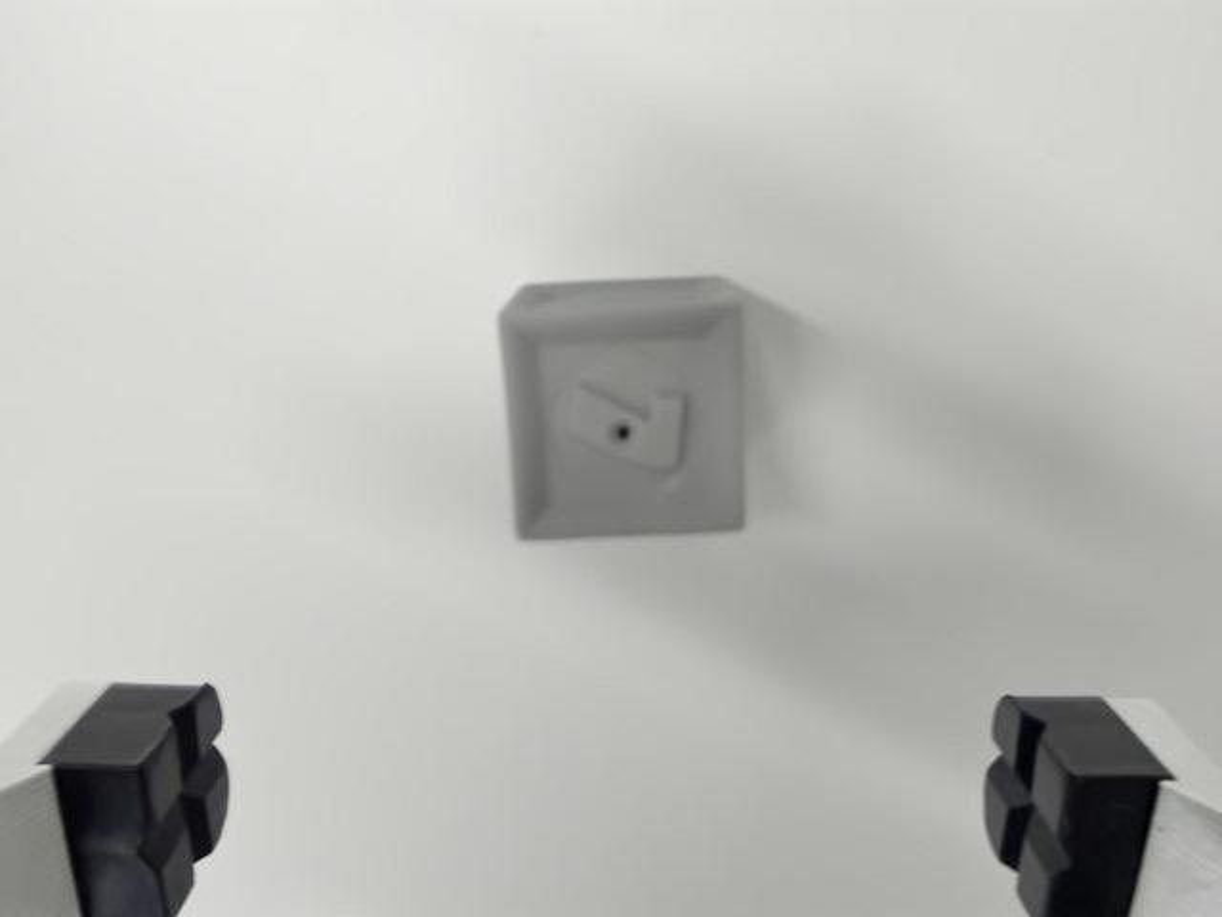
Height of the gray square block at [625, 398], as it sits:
5.6 centimetres
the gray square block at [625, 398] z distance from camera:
21.5 centimetres
